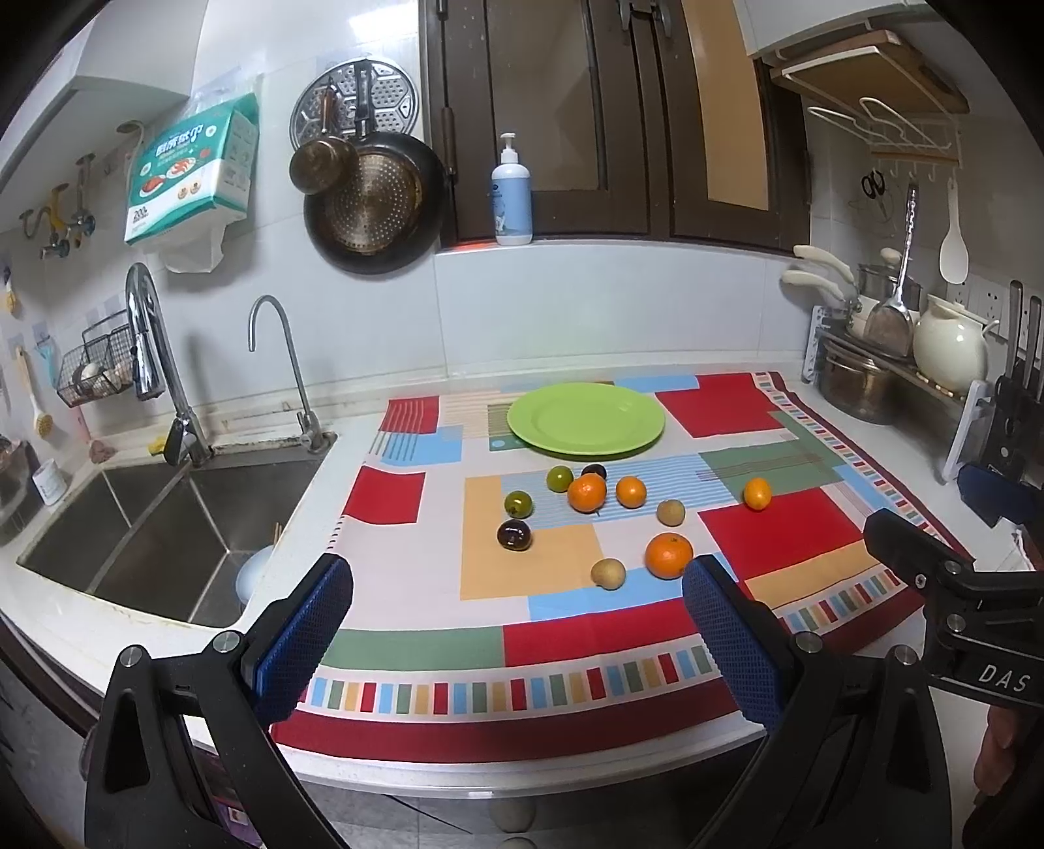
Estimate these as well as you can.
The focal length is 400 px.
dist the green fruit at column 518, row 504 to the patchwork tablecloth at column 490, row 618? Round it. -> 12 cm
